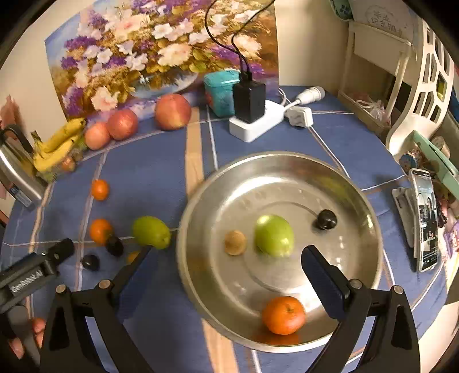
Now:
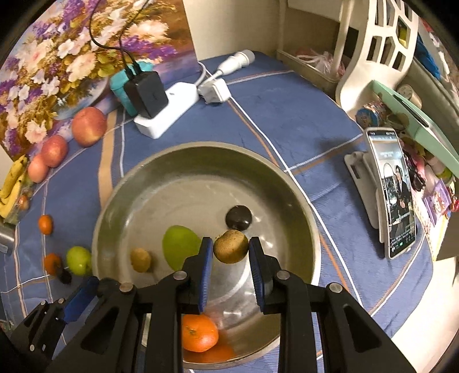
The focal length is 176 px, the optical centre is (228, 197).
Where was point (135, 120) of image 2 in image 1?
[231, 120]
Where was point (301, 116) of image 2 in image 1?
[363, 153]
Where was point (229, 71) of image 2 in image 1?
[305, 102]
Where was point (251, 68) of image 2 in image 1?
[321, 103]
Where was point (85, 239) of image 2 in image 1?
[157, 214]
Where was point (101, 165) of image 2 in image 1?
[188, 150]
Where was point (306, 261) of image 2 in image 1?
[372, 257]
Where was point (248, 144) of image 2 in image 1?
hidden
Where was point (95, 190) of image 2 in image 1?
[178, 171]
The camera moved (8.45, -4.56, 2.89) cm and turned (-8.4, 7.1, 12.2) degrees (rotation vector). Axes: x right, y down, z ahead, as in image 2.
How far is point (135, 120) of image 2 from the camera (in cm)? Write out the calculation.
In image 1: (231, 120)
Lens distortion: too large to triangulate
Depth ≈ 23.3 cm
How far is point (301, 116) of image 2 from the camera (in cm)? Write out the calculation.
In image 1: (363, 153)
Lens distortion: too large to triangulate
Depth ≈ 24.4 cm
